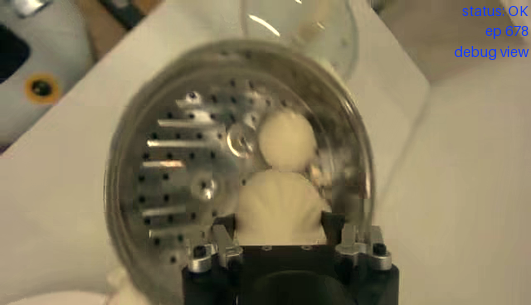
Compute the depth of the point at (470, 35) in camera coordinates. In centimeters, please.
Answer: 80.7 centimetres
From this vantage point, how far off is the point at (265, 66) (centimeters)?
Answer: 33.9 centimetres
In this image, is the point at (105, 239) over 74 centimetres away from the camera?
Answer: no
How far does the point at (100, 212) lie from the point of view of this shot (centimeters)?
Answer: 41.0 centimetres
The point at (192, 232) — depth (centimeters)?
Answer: 31.2 centimetres
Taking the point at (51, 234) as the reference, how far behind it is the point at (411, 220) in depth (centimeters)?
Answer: 17.0 centimetres
